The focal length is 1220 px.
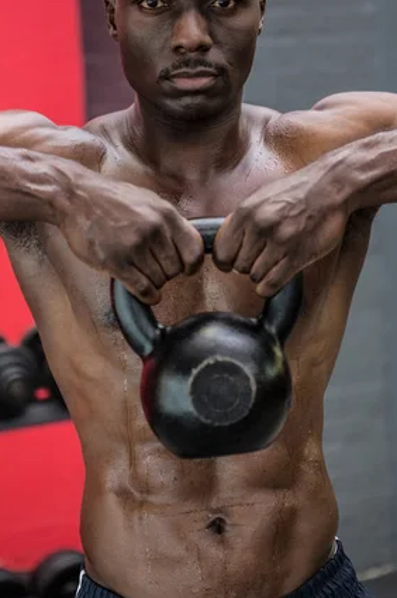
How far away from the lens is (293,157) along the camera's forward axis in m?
1.84

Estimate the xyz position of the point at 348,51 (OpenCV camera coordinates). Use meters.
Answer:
(0.48, -0.79, 3.90)

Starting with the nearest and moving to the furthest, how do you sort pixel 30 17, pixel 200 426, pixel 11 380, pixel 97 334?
pixel 200 426 < pixel 97 334 < pixel 11 380 < pixel 30 17

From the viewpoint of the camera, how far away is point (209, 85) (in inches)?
64.2

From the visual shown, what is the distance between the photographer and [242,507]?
1748mm

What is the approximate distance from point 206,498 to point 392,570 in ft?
8.91

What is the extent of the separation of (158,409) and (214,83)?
1.57 feet

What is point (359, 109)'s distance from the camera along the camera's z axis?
1.88 m

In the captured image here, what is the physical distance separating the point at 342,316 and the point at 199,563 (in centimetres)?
42

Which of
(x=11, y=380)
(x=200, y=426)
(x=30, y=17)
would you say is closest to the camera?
(x=200, y=426)

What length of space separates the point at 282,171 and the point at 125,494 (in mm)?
530

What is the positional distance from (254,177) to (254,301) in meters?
0.20

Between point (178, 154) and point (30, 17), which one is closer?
point (178, 154)

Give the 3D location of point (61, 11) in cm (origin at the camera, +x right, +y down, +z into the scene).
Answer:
(-43, -89, 377)

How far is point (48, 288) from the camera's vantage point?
1748mm

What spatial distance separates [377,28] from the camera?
13.0ft

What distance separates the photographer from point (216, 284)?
5.74 ft

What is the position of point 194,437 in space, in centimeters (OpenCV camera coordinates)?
(0, 16, 140)

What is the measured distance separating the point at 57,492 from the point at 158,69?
2556 mm

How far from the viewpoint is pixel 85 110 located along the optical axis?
3.82m

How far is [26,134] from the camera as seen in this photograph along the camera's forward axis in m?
1.74

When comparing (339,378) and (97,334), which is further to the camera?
(339,378)

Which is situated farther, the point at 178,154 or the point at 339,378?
the point at 339,378
